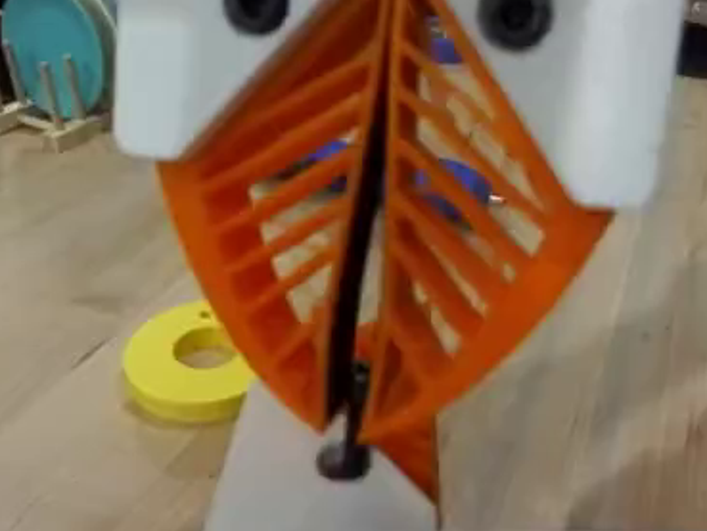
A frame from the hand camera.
Tell me how far into the scene point (x=468, y=514) sits, measured from the camera. Give it in mm. A rough figure will do. About 329 mm.
Is point (x=579, y=127) or is point (x=520, y=223) the farther one from the camera? Point (x=520, y=223).
Find which of point (x=14, y=35) and point (x=58, y=263) lies farther from the camera. Point (x=14, y=35).
I need to know: is point (x=424, y=461) over 300 mm from the camera? Answer yes or no. No.
Point (x=594, y=451) — depth (mm)? A rough figure will do. About 360 mm.
Find the real distance, not the image one, between point (x=58, y=263) and point (x=579, y=127). Give it in mm. A rough figure will do. About 448 mm.
